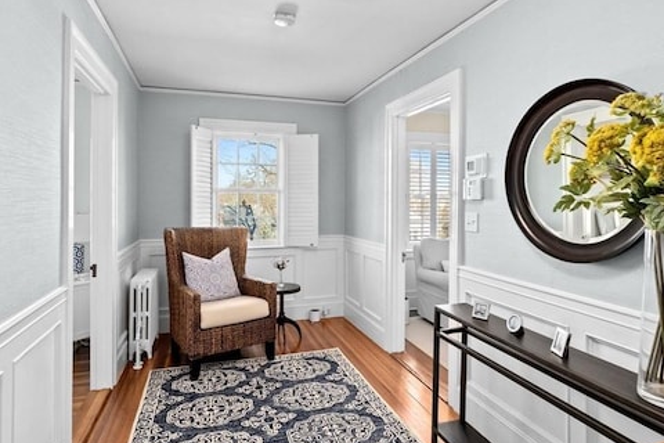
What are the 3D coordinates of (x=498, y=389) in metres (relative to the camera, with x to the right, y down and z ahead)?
(0.94, 0.94, 2.47)

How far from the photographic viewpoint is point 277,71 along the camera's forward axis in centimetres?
376

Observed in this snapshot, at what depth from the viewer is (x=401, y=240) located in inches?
153

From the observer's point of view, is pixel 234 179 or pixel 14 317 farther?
pixel 234 179

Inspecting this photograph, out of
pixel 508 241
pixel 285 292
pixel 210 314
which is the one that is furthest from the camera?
pixel 285 292

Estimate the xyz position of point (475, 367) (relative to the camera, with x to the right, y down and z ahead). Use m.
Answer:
(0.88, 0.89, 2.68)

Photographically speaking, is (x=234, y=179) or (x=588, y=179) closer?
(x=588, y=179)

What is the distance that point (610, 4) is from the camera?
176 cm

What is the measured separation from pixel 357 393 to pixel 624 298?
1.87 m

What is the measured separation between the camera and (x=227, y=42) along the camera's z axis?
10.1 ft

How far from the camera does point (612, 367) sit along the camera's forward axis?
5.46 ft

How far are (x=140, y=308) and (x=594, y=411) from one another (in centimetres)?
316

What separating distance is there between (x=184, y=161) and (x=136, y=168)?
1.61 ft

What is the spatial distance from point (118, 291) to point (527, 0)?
129 inches

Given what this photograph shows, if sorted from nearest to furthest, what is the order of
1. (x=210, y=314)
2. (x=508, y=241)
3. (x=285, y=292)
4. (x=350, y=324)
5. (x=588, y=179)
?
(x=588, y=179), (x=508, y=241), (x=210, y=314), (x=285, y=292), (x=350, y=324)

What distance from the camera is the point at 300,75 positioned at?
3.87 metres

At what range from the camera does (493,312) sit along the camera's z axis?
2.47m

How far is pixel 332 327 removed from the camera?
4.60 metres

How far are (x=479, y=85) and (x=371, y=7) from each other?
2.62 feet

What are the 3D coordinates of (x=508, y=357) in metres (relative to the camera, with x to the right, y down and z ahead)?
(0.97, 0.75, 2.42)

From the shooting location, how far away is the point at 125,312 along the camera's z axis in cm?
362

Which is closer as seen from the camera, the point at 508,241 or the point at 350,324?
the point at 508,241

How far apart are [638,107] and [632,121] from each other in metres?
0.05
